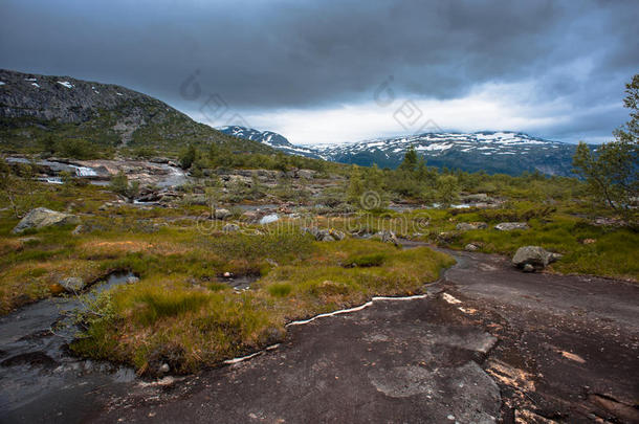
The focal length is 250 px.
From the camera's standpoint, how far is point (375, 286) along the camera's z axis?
488 inches

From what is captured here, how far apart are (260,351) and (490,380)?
19.7 ft

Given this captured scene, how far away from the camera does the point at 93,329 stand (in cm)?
807

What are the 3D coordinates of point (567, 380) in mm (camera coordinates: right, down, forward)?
(5762, 3922, 5914)

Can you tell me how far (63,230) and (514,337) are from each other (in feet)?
108

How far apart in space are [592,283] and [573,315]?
625 centimetres

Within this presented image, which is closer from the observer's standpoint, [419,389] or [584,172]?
[419,389]

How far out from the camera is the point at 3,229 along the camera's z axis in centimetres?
2189

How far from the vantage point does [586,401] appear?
17.4ft

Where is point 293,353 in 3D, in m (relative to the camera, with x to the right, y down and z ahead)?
(-0.74, 4.09, 7.36)

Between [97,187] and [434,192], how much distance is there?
8919cm

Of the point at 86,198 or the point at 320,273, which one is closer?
the point at 320,273

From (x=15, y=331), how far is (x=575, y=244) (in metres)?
30.7

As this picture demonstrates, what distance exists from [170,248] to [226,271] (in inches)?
257

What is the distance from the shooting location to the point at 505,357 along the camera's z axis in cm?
697

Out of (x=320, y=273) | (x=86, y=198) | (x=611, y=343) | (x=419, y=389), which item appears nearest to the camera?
(x=419, y=389)

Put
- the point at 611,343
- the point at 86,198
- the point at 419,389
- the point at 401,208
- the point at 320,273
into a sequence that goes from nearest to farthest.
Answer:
the point at 419,389 < the point at 611,343 < the point at 320,273 < the point at 86,198 < the point at 401,208

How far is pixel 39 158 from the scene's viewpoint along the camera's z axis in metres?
76.6

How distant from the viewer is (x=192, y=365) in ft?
22.0

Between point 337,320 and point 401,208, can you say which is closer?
point 337,320

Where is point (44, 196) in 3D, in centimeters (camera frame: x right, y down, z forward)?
(-3646, -208, 3372)

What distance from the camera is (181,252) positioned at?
19.2 meters

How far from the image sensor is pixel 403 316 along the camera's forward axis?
981 centimetres
